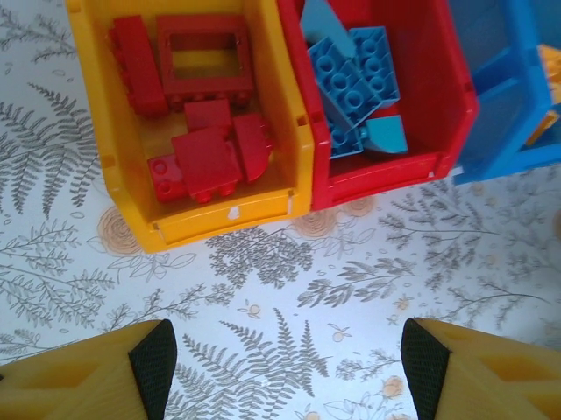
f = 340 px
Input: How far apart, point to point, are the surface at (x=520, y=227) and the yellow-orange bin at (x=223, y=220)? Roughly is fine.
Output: Around 0.28 meters.
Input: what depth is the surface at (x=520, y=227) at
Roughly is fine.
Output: Around 0.32 meters.
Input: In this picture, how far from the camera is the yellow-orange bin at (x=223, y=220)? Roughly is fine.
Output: Around 0.24 meters.
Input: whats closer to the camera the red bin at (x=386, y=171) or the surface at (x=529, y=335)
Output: The red bin at (x=386, y=171).
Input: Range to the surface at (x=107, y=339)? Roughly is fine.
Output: Around 0.08 meters.
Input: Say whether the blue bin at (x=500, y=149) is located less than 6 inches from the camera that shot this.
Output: No.
